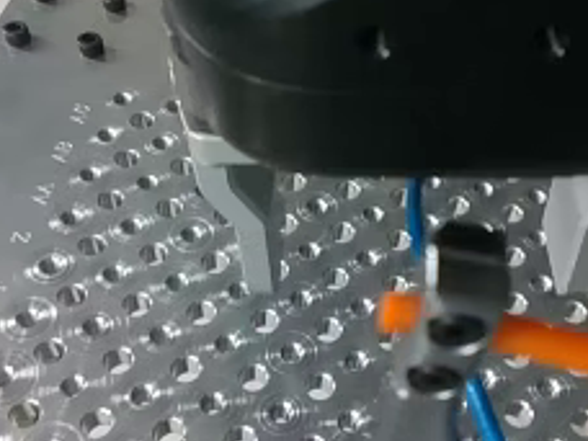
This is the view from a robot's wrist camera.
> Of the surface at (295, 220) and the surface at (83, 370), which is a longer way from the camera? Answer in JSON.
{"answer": "surface at (295, 220)"}
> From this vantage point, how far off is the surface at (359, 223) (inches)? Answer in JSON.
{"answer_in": 10.8}
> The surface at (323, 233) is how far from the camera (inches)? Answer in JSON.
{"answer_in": 10.6}
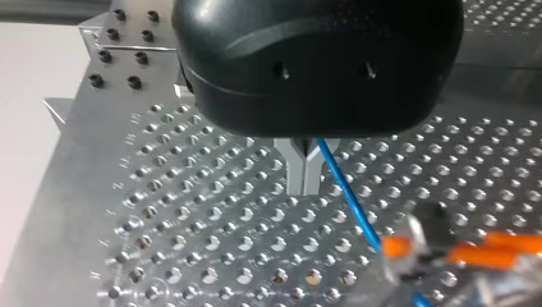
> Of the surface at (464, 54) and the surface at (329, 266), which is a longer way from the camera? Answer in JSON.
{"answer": "surface at (464, 54)"}
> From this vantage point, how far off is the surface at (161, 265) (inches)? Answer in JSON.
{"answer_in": 8.8}
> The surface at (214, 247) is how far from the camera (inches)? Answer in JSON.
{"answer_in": 9.1}
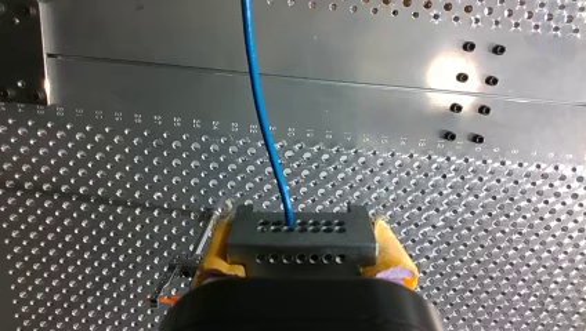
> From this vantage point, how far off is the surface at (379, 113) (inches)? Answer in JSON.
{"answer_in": 17.1}
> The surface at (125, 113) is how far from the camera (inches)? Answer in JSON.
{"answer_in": 17.0}
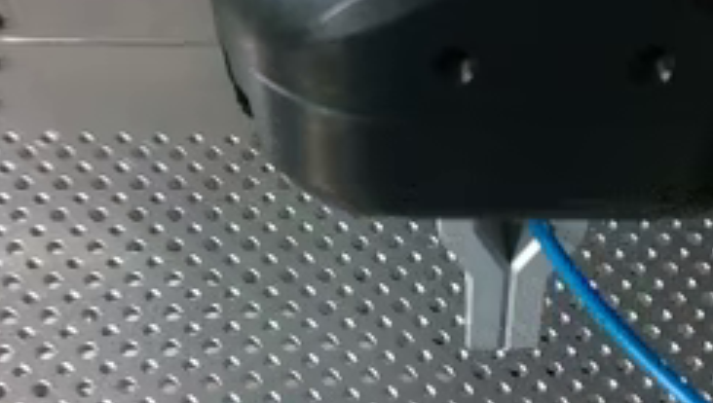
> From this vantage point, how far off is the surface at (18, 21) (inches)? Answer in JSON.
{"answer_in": 22.3}
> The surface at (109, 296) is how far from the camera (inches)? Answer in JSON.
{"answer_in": 18.7}
